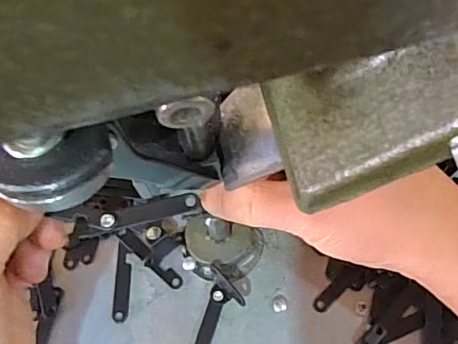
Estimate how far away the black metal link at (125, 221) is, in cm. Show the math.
Edges: (74, 230), (198, 196)
Physical size: about 5.8 cm
Size in pixels = sqrt((198 - 74)^2 + (230 - 196)^2) = 129 px
Focal length: about 500 px
Depth = focal length * physical size / size in pixels = 500 * 5.8 / 129 = 22.5 cm
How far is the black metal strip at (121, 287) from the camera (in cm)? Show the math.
Edges: (124, 246), (117, 323)
Physical size: about 4.5 cm
Size in pixels = sqrt((124 - 117)^2 + (323 - 246)^2) = 77 px
Depth = focal length * physical size / size in pixels = 500 * 4.5 / 77 = 29.2 cm
